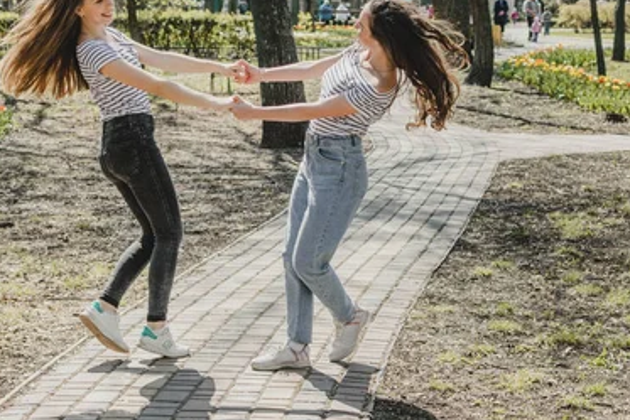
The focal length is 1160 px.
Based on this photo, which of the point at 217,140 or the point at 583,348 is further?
the point at 217,140

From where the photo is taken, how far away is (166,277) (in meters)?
5.08

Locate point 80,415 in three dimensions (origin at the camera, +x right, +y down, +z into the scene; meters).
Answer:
(-0.89, 0.78, 4.39)

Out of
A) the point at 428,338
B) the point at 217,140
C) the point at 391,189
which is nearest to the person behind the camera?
the point at 428,338

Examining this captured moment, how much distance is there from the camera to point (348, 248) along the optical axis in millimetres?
7659

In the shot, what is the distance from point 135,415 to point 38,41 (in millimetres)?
1622

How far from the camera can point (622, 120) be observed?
16.1 meters

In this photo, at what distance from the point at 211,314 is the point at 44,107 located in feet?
36.3

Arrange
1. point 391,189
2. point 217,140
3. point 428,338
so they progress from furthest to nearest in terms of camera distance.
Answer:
point 217,140 > point 391,189 > point 428,338

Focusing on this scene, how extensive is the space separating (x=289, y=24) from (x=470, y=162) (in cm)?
242

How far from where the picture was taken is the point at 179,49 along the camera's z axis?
2657cm

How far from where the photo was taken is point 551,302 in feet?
21.2

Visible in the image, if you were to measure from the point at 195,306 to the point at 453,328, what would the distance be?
136 centimetres

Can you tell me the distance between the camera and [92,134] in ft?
45.2

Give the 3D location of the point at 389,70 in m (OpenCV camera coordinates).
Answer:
(0.30, -0.56, 4.64)

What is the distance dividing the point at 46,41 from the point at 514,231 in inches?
177

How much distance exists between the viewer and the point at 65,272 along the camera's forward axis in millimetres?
6971

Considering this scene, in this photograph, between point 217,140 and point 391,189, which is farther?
point 217,140

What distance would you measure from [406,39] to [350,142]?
0.48m

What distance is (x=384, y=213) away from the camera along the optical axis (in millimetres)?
8922

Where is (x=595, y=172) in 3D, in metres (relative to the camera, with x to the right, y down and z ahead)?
(2.73, -0.36, 11.31)

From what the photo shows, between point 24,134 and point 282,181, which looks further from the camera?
point 24,134

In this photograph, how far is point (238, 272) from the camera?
22.9 ft
